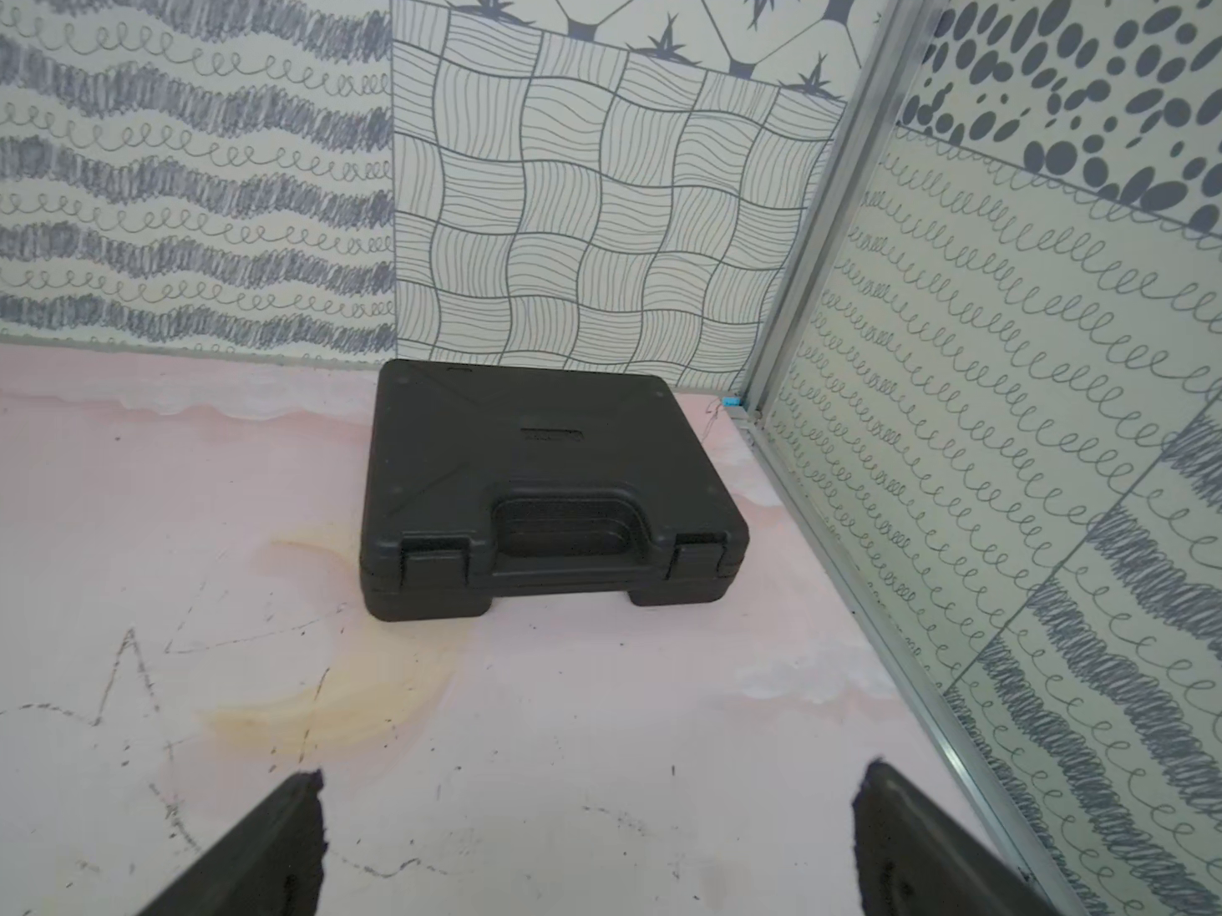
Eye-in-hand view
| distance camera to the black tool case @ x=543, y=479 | 349 mm |
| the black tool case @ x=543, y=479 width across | 227 mm |
